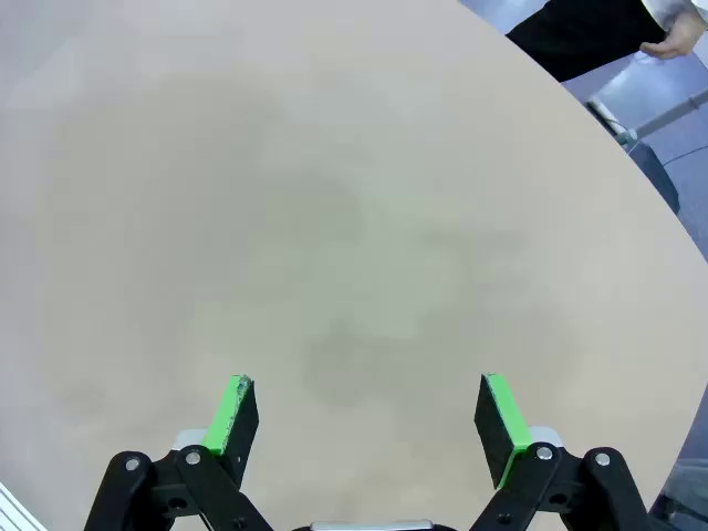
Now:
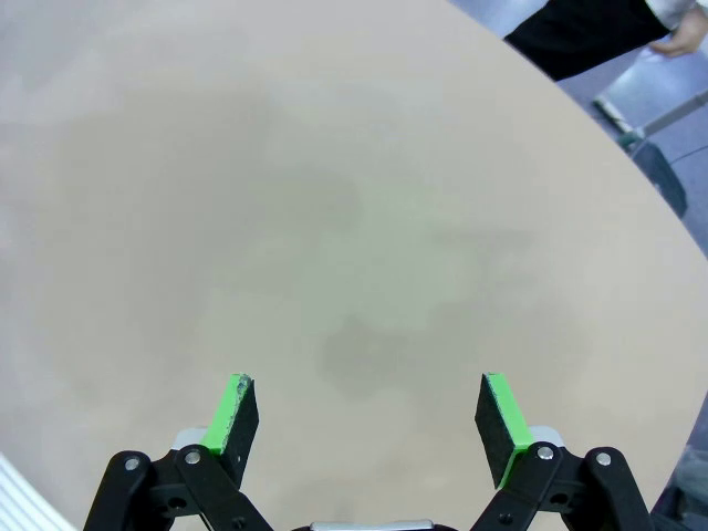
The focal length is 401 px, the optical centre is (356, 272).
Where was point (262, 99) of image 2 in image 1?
[256, 90]
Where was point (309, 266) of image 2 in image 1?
[302, 262]
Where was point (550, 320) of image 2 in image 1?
[549, 319]
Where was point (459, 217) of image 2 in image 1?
[457, 213]
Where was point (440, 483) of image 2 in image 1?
[437, 487]
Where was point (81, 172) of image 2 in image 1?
[68, 164]
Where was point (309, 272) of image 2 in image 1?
[302, 269]
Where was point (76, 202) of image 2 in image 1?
[63, 195]
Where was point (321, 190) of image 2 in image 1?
[315, 184]
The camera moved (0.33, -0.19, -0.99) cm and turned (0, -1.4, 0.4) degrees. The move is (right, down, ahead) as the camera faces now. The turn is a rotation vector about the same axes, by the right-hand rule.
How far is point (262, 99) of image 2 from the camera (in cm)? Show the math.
In image 1: (256, 90)
Lens distortion: too large to triangulate
Depth by eye ≈ 28.3 cm
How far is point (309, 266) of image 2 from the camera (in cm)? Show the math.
In image 1: (302, 262)
Lens distortion: small
Without the rotation = (302, 262) rotated by (0, 1.4, -0.4) degrees = (312, 262)
Parallax in y = 262 − 266 = -4 px, too small to triangulate
Depth by eye ≈ 27.4 cm
